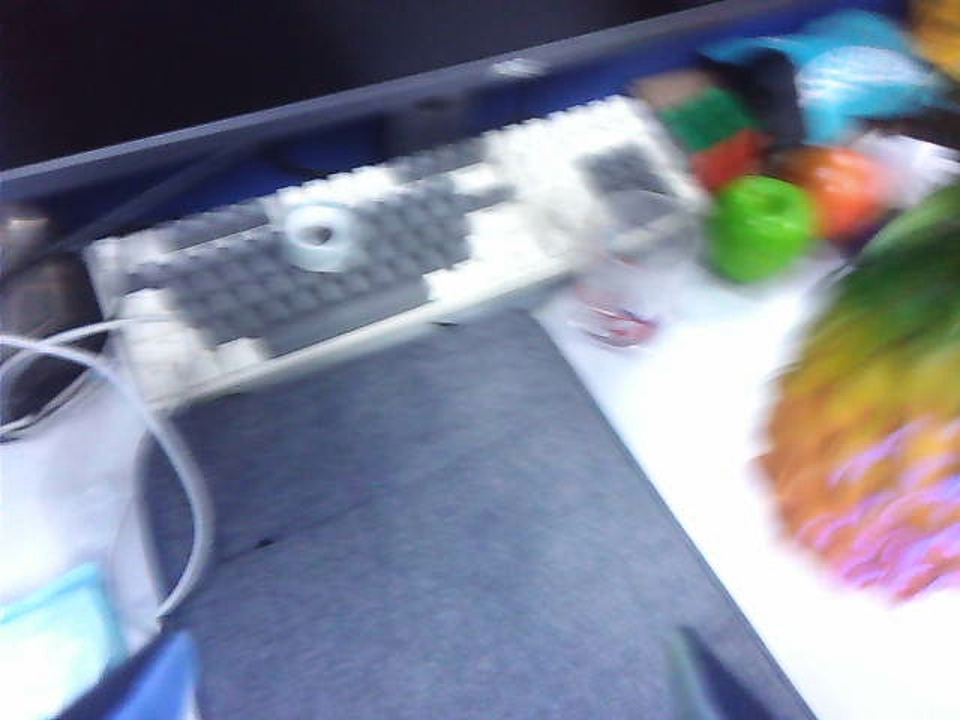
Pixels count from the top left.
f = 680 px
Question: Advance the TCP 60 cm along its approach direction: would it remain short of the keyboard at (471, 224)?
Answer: No

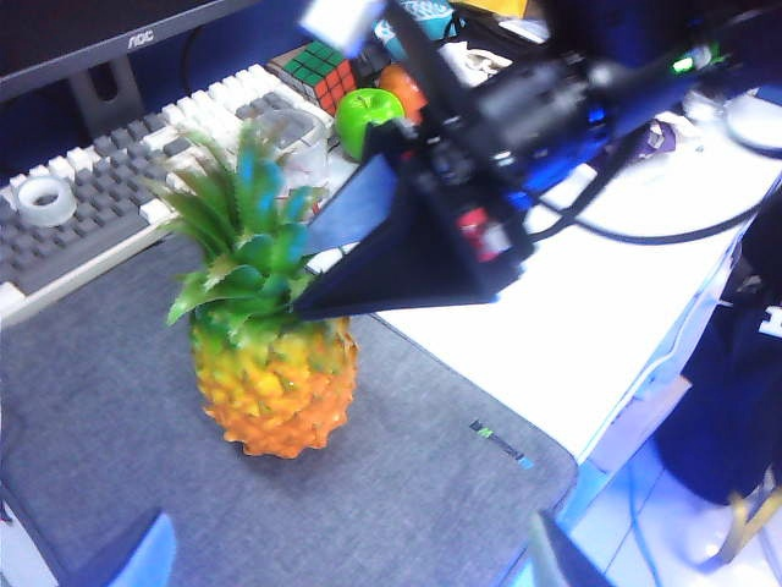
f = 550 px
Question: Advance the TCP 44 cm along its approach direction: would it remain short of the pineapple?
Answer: No

